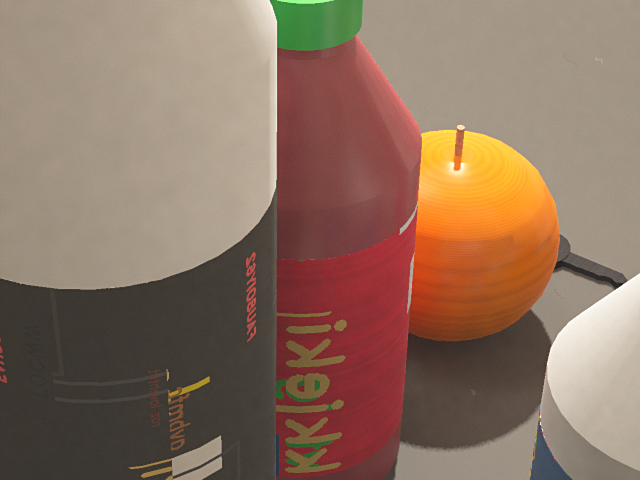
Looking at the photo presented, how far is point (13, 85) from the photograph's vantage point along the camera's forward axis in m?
0.269

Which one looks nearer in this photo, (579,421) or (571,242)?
(579,421)

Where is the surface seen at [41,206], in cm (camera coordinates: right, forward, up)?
(-5.2, 28.1, 0.6)

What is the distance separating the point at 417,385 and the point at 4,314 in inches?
8.44

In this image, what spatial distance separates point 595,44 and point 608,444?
36.2 cm

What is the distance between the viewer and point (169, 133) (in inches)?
10.90

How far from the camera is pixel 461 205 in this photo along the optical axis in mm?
467

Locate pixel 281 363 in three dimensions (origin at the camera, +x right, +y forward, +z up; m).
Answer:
(-0.010, 0.411, -0.033)

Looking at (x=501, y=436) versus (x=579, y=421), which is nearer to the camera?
(x=579, y=421)

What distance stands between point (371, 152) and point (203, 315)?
9.1 cm

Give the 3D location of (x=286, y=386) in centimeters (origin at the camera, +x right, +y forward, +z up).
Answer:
(-0.9, 41.6, -4.0)

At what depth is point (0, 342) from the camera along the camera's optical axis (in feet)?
1.007

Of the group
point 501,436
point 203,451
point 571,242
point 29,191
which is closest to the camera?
point 29,191

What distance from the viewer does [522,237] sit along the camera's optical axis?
471 mm

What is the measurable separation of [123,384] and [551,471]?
4.17 inches

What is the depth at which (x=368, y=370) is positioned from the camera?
0.421m

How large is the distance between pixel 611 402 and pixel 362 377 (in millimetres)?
104

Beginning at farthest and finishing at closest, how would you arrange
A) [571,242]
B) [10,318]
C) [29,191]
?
[571,242] > [10,318] > [29,191]

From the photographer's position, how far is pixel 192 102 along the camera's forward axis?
27.7 cm

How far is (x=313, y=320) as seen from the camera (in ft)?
1.317

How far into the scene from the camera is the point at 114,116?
27.1 cm

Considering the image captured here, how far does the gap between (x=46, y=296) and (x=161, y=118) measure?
46 mm
